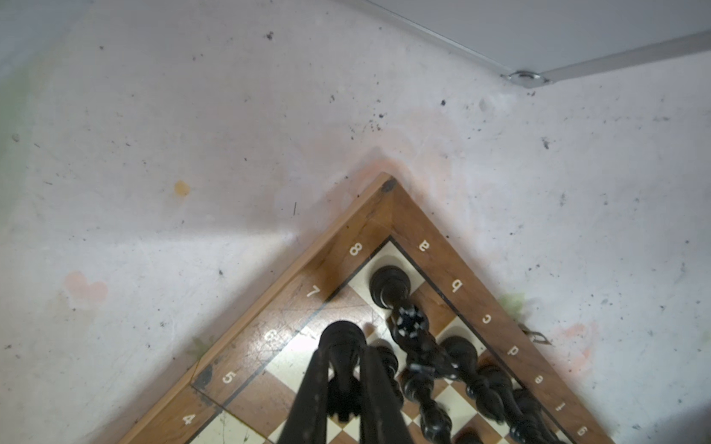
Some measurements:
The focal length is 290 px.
The segment joining the surface at x=24, y=285 and the surface at x=75, y=419 has a length of 65 mm.
Between the surface at x=131, y=441 and the surface at x=106, y=25, the distance is 160 mm.
Straight-line distance, the surface at x=64, y=300 to the surface at x=216, y=177: 82 mm.
Subtracting the depth of the surface at x=106, y=25 from that of the surface at x=64, y=300 gives 23 mm.
